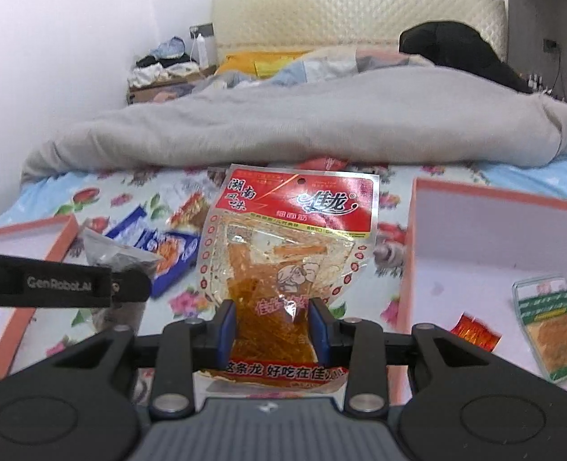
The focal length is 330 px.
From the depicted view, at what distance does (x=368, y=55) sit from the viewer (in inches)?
37.09

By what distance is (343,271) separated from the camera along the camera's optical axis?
0.533ft

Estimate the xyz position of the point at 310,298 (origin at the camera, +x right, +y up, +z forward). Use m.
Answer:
(0.011, -0.028, 0.136)

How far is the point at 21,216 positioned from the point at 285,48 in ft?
5.434

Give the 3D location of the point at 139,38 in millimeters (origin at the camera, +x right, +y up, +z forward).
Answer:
(-904, 1227, 1730)

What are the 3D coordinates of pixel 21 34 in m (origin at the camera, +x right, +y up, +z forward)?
(-1.076, 0.816, 0.878)

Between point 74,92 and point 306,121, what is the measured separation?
1.318 meters

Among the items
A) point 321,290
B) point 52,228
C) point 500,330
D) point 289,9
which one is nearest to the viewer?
point 321,290

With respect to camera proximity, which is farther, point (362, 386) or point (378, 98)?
point (378, 98)

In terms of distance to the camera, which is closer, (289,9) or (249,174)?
(249,174)

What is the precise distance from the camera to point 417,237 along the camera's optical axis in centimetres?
41.2

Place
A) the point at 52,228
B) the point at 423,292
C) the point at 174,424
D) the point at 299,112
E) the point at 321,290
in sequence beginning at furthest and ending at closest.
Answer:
1. the point at 299,112
2. the point at 52,228
3. the point at 423,292
4. the point at 321,290
5. the point at 174,424

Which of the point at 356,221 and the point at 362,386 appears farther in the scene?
the point at 356,221

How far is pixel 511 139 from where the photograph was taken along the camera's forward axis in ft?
1.967

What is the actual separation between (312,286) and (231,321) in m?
0.044

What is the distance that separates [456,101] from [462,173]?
23.1cm

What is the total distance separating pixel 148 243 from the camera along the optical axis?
464 millimetres

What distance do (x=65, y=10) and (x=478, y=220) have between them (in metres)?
1.793

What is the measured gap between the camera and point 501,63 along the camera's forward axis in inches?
35.77

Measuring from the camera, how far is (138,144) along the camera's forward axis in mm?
703

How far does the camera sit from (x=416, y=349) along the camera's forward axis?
0.265 ft

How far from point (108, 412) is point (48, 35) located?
168.1cm

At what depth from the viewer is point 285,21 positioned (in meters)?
1.666
